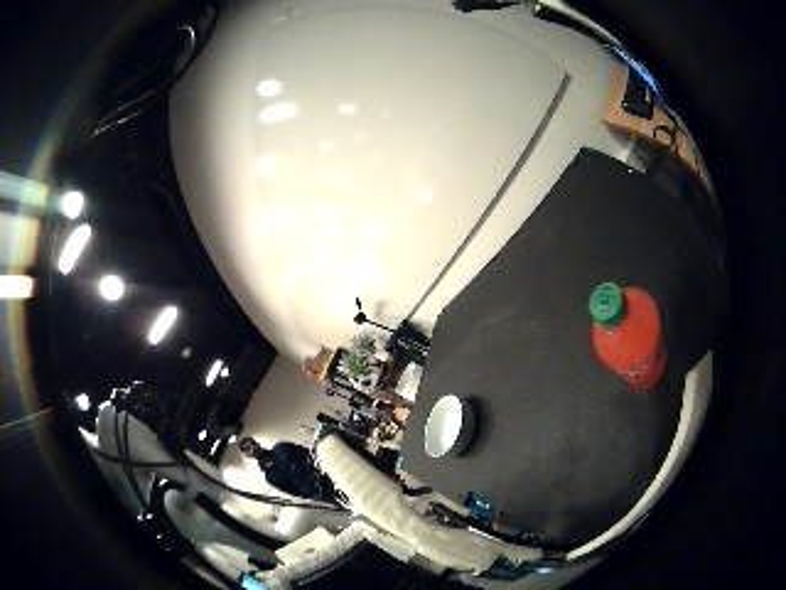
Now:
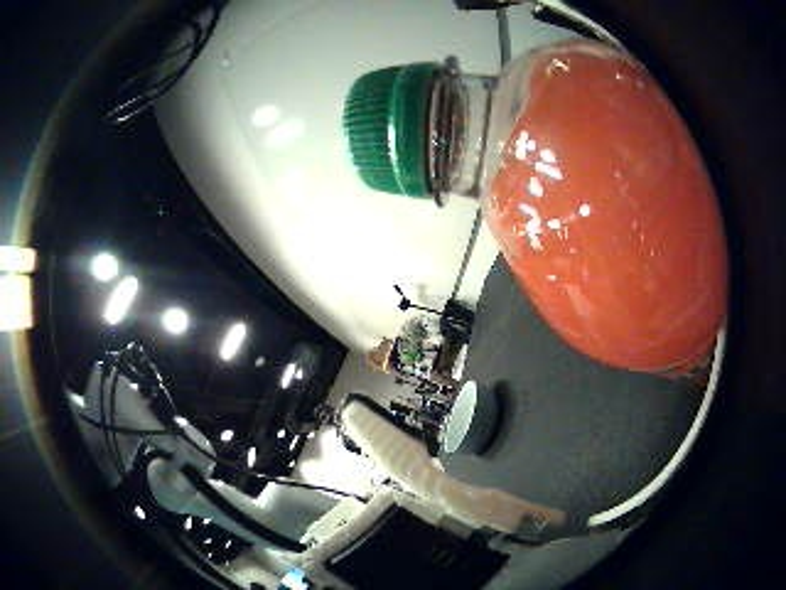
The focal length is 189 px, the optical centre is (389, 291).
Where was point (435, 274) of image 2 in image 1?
[398, 294]
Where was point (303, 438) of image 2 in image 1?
[224, 442]
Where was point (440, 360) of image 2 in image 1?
[386, 375]
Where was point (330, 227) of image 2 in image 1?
[305, 226]
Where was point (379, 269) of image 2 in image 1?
[342, 279]
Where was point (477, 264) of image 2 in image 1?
[442, 290]
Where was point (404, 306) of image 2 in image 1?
[359, 319]
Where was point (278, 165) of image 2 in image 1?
[275, 148]
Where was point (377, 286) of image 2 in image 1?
[333, 295]
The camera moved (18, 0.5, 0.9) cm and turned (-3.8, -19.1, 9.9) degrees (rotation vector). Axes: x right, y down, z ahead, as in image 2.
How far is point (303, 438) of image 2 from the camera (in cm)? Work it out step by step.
Same point in image 1: (224, 442)
Lens distortion: too large to triangulate
Depth: about 449.4 cm
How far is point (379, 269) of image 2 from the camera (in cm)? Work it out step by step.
Same point in image 1: (342, 279)
Lens distortion: small
Without the rotation = (342, 279) rotated by (3.8, 19.1, -9.9) degrees = (403, 269)
Parallax in x = 403 - 379 = 24 px
Pixels from centre = 403 - 389 = 14 px
Depth = (focal length * move right - pixels from centre * move ahead) / parallax = (189 * 18 - 14 * 0.9) / 24 = (3402 - 12.6) / 24 = 3389.4 / 24 = 141.2 cm
